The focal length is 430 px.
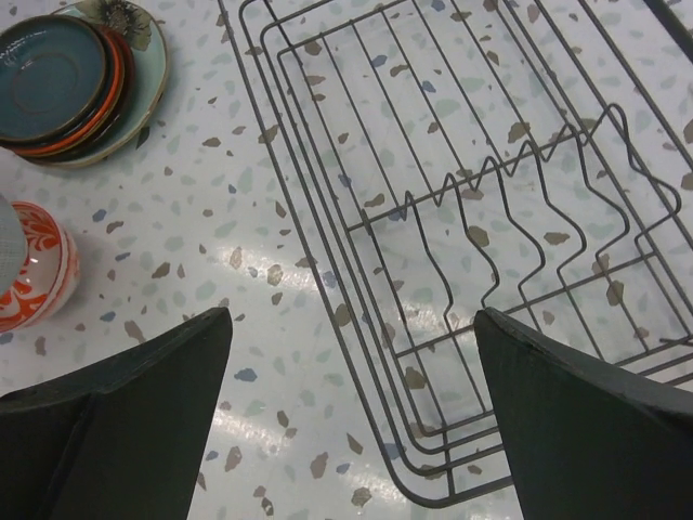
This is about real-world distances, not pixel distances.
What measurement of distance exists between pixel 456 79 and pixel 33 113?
40.4 centimetres

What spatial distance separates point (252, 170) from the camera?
1.321 feet

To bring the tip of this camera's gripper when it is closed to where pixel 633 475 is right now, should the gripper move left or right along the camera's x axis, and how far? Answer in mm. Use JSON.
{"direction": "right", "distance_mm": 45}

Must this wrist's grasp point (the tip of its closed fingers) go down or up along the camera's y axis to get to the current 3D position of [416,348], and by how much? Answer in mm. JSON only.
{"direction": "down", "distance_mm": 47}

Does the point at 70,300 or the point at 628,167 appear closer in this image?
the point at 628,167

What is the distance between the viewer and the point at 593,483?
76 millimetres

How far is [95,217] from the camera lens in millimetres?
419

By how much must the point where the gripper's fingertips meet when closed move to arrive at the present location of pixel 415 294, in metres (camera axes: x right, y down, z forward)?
(0.051, 0.005, 0.202)

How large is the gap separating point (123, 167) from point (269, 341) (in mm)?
239

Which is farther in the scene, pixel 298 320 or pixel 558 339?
pixel 298 320

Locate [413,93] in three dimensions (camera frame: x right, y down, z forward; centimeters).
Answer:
(5.4, -16.1, 39.5)

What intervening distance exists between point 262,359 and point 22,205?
24.6cm

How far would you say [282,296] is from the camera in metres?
0.370

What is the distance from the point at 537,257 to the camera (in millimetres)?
343

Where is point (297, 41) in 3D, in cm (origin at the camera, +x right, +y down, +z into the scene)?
(-5.9, -22.8, 42.9)

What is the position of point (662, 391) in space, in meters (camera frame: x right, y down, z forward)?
(0.055, 0.023, 0.076)

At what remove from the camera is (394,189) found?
0.376 m

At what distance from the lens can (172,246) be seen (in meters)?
0.398

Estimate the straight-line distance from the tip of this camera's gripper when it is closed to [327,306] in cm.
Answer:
21.3

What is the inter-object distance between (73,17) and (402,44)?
0.329 metres

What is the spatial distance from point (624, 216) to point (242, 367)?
337mm

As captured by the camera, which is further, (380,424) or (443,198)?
(443,198)

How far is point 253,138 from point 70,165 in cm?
18.2

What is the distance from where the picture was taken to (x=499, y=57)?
0.389m

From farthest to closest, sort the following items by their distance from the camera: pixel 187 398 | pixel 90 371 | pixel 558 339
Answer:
pixel 558 339 > pixel 187 398 > pixel 90 371

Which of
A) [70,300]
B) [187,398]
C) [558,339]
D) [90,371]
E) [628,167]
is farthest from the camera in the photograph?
[70,300]

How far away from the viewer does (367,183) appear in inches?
15.00
